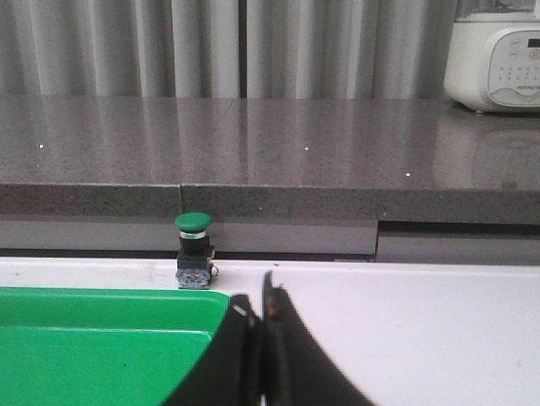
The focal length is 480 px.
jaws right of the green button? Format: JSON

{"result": true}

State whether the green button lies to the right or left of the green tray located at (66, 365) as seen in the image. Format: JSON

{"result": "right"}

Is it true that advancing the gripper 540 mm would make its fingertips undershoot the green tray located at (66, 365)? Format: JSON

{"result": false}

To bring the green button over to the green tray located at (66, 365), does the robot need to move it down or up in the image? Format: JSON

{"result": "down"}

